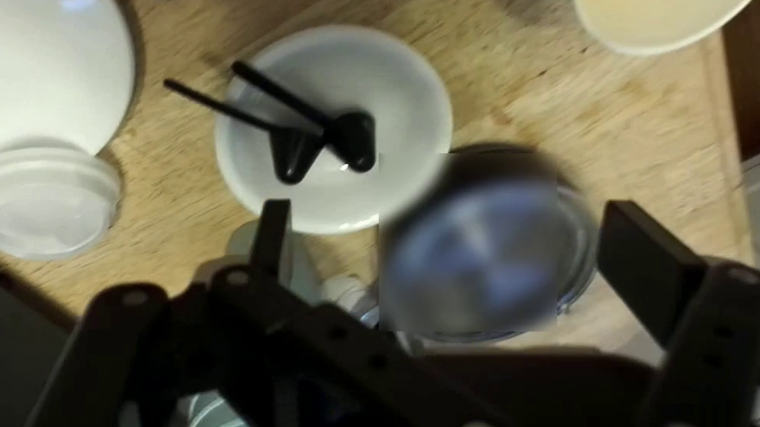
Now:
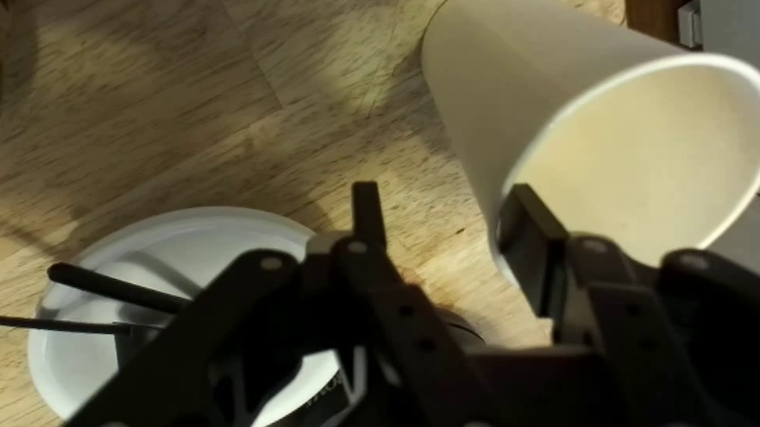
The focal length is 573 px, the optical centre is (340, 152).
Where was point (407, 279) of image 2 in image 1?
[496, 117]
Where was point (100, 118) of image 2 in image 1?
out of view
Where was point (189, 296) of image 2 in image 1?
[324, 110]
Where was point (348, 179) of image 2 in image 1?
[445, 19]
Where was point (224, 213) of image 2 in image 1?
[351, 29]
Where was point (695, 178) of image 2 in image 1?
out of view
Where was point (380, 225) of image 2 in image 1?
on the gripper
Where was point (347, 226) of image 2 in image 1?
[446, 63]
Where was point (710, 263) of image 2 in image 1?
on the gripper
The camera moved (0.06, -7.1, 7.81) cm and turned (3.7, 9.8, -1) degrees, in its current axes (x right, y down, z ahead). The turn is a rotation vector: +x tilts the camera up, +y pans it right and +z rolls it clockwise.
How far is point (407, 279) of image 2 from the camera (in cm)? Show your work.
In image 1: (496, 117)
Lens distortion: small
Corrected for the turn = (496, 117) rotated by (-3.7, -9.8, 1) degrees = (395, 156)
Shift in y = 156 - 279 = -123 px
Pixels from centre = 156 - 152 = 4 px
Depth = (focal length * move down - pixels from centre * move ahead) / shift = (573 * (-7.1) - 4 * 7.81) / (-123) = (-4068.3 - 31.24) / (-123) = -4099.54 / (-123) = 33.3 cm
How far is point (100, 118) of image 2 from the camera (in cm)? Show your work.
In image 1: out of view, so can't triangulate
Depth by eye: about 22.9 cm
